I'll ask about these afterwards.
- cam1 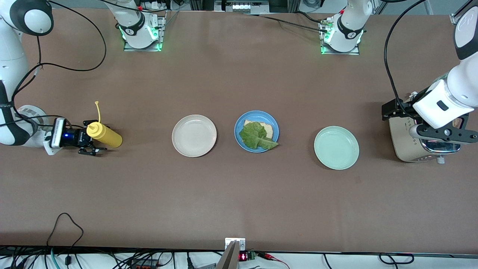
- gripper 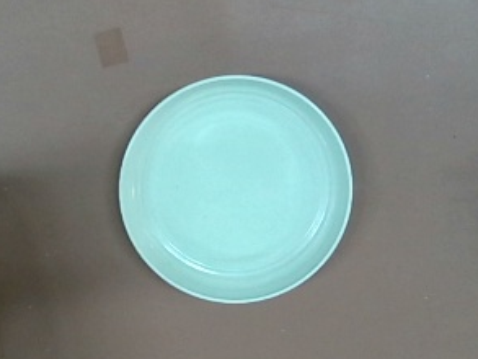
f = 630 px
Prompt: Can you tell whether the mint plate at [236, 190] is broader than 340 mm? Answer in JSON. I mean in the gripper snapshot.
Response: {"result": false}

